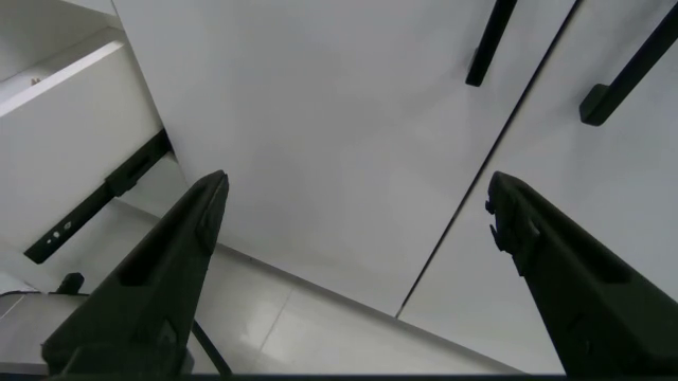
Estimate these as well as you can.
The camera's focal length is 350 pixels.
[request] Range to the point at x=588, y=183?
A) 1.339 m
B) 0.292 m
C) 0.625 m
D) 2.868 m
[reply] B) 0.292 m
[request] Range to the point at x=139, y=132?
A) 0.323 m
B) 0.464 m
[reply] B) 0.464 m
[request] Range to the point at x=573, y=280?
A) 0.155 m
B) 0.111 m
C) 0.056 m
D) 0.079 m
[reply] D) 0.079 m
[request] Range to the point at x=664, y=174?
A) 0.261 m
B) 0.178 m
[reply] A) 0.261 m
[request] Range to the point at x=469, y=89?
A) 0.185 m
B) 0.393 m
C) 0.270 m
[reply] C) 0.270 m
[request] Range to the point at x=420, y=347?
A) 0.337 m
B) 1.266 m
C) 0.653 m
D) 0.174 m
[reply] C) 0.653 m
